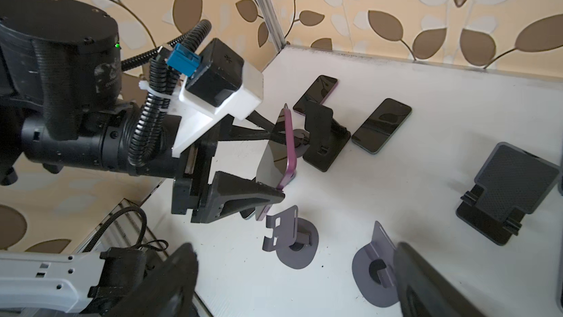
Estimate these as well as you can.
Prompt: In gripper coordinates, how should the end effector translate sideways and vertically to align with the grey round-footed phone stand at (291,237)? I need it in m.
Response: left: 0.003; down: 0.220

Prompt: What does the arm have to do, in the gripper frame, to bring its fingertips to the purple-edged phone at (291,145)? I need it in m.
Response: left: 0.002; down: 0.039; forward: 0.147

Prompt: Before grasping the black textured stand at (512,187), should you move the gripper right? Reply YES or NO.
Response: YES

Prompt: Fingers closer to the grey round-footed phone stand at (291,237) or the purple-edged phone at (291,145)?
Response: purple-edged phone

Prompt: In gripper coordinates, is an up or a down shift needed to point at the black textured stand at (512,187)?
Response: down

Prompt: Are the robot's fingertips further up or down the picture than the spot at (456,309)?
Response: up

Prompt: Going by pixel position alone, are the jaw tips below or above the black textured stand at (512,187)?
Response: below

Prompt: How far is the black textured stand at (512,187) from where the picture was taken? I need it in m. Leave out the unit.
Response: 0.310

